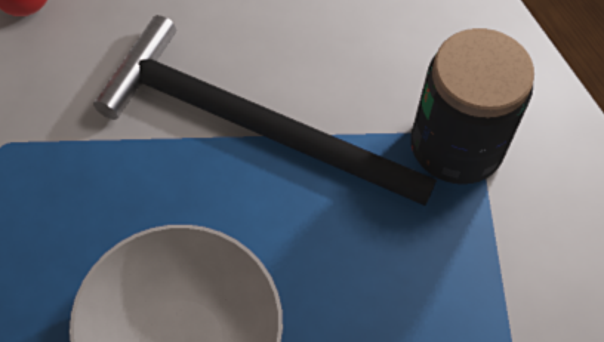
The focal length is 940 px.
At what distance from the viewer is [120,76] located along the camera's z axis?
86.0cm

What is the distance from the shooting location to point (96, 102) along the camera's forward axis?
852 millimetres

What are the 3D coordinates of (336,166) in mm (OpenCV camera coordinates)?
(31, -4, 839)

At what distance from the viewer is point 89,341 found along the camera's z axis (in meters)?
0.735

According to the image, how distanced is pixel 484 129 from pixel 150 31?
33.1 centimetres

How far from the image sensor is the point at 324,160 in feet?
2.752

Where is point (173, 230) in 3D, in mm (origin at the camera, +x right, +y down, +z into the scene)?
(-105, 48, 764)

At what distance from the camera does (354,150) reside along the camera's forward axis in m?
0.831

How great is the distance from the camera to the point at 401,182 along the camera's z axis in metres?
0.820

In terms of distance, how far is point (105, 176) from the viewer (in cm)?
83.9

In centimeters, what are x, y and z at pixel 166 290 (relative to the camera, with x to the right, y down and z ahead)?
(-11.4, 10.0, 78.4)

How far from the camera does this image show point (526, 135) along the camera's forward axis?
87.7 centimetres

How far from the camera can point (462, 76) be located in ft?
2.462
